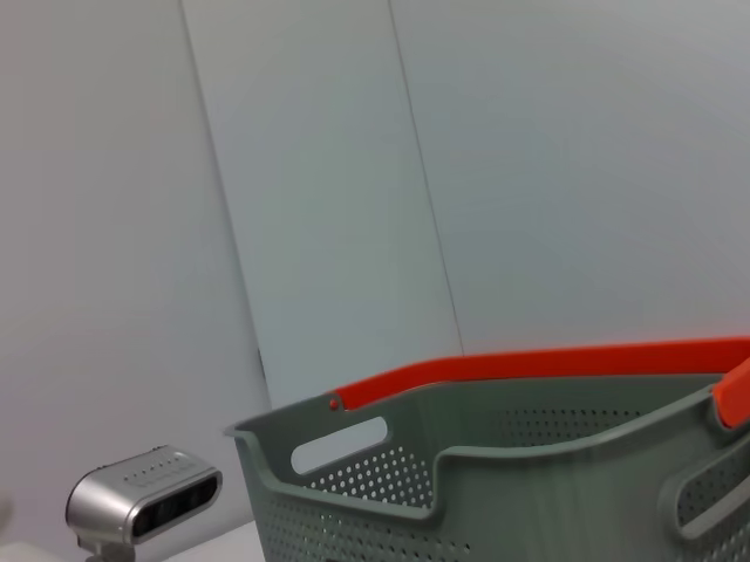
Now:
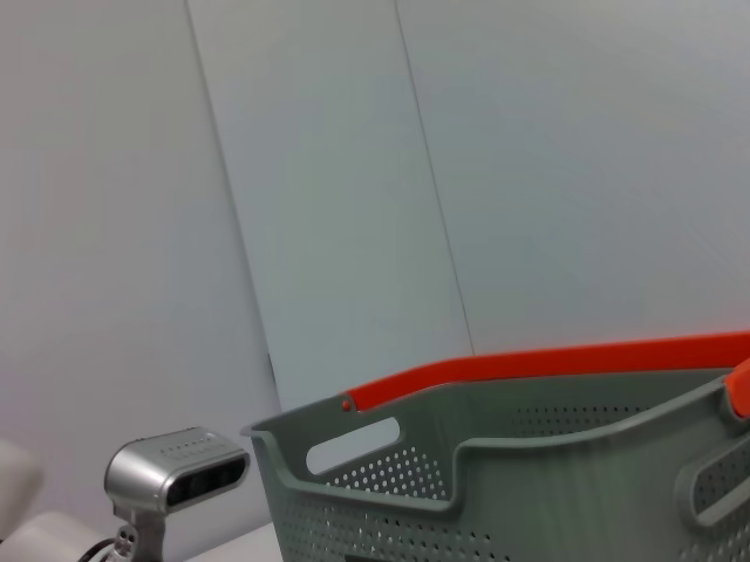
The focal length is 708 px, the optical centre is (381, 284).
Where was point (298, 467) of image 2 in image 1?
[281, 468]
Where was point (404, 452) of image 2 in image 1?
[392, 452]
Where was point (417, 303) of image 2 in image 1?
[408, 301]
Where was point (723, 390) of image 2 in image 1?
[710, 400]
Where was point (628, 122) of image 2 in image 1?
[622, 122]
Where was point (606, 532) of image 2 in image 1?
[587, 545]
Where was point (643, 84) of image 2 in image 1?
[638, 84]
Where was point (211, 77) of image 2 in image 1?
[203, 68]
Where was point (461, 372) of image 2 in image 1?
[450, 372]
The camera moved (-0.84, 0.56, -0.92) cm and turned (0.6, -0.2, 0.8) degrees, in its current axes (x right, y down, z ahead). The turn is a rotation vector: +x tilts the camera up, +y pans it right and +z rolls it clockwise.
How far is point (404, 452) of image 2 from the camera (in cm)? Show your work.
Same point in image 1: (392, 452)
Lens distortion: small
Without the rotation = (392, 452) rotated by (-0.6, 0.2, -0.8) degrees = (397, 460)
Parallax in y = 460 − 452 = 8 px, too small to triangulate
Depth ≈ 70.1 cm
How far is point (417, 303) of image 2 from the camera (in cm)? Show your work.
Same point in image 1: (408, 301)
Lens distortion: small
Without the rotation = (408, 301) rotated by (-0.6, 0.2, -0.8) degrees = (411, 308)
Parallax in x = 411 − 417 = -6 px, too small to triangulate
Depth ≈ 79.4 cm
